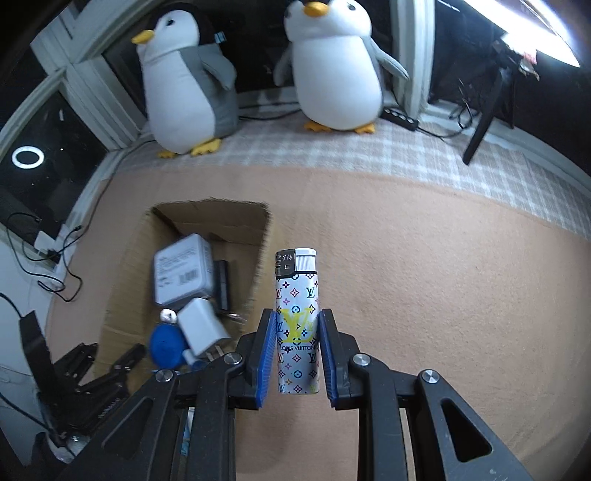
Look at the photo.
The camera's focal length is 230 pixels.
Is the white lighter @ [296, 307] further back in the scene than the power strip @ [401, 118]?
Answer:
nope
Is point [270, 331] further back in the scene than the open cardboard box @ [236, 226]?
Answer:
nope
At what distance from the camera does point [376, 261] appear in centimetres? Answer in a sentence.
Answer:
The depth is 20.8 cm.
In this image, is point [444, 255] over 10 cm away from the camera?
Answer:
yep
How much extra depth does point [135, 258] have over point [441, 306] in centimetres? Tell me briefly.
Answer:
Just about 3.4 cm.
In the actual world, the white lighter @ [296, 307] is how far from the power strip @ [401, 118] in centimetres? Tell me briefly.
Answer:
Best guess: 32.8 cm.
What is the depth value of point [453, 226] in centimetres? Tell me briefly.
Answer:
About 20.4 cm from the camera.
